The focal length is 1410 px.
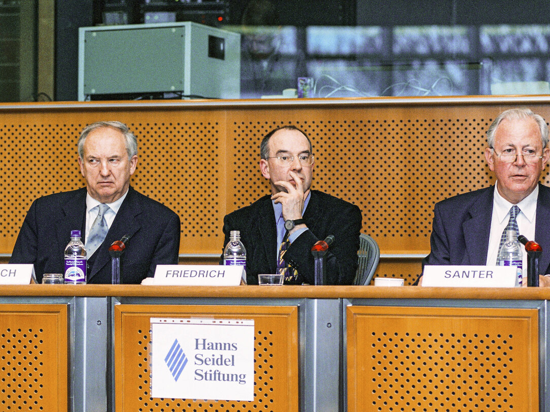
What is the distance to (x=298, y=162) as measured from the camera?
19.2 ft

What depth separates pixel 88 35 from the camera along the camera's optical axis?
8374 mm

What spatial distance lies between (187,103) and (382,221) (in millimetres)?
1234

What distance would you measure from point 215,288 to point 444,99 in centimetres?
368

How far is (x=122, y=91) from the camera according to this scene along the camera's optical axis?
8.20m

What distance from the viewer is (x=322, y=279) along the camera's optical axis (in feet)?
14.5

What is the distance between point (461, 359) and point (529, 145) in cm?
179

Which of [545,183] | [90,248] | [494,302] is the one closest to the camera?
[494,302]

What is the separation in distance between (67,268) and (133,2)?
7.03m

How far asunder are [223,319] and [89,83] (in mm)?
4666

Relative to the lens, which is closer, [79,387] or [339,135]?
[79,387]

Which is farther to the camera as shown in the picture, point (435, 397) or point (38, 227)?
point (38, 227)

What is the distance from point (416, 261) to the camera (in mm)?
7379

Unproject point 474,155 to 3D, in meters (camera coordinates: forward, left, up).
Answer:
(7.37, -1.05, 0.27)

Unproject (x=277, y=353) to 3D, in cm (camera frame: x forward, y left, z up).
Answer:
(379, -1, -40)

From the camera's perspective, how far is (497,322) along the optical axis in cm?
364

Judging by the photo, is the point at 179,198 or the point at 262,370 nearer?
the point at 262,370

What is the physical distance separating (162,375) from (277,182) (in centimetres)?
204

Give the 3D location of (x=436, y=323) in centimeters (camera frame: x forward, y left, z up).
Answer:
(371, -43, -31)

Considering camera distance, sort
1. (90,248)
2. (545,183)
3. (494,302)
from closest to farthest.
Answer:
(494,302) < (90,248) < (545,183)

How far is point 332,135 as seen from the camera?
7.55 metres

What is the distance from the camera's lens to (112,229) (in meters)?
5.60

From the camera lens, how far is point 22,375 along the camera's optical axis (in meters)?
3.97
